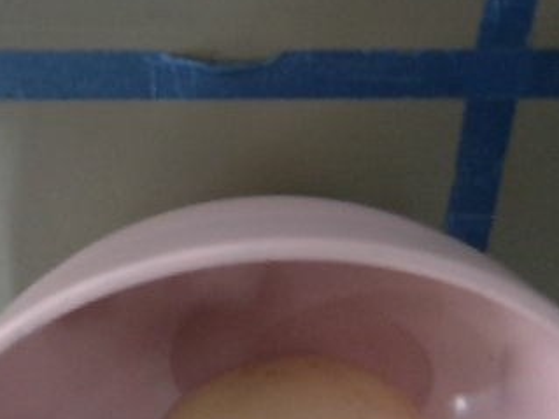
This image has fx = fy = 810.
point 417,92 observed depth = 16.0 cm
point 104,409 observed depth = 17.5 cm
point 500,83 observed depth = 16.1 cm
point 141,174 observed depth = 16.2 cm
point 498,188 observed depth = 17.1 cm
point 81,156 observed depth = 15.9 cm
